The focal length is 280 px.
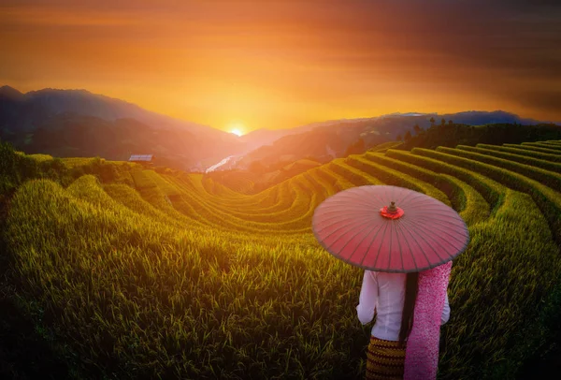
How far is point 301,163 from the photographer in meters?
66.2

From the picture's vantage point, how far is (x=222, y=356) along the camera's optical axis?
289 cm

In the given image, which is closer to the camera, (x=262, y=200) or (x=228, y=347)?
(x=228, y=347)

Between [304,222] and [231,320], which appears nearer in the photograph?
[231,320]

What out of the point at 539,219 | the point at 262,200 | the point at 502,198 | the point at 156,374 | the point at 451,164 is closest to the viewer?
the point at 156,374

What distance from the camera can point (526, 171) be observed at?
632 inches

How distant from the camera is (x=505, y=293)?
4.45 meters

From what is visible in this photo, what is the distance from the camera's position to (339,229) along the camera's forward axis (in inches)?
79.6

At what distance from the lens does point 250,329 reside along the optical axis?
3.17 m

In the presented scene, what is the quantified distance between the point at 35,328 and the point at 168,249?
1.82 metres

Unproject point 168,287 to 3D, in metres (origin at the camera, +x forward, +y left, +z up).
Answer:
(3.73, 1.51, -1.32)

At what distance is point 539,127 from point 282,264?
56648 mm

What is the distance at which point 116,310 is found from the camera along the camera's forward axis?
3416mm

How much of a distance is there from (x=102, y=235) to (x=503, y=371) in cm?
615

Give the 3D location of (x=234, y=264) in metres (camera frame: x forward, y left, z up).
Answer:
(4.29, 0.72, -1.16)

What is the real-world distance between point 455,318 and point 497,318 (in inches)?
26.8

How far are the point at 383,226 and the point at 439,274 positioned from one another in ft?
1.84

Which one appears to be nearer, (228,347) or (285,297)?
(228,347)

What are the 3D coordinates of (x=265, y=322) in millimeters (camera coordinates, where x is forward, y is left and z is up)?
(3188, 178, -1529)

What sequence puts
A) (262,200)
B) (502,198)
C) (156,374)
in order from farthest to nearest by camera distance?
(262,200) > (502,198) > (156,374)

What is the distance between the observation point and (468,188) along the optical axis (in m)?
15.4

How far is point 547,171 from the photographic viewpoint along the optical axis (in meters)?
14.8

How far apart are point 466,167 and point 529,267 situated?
17119mm
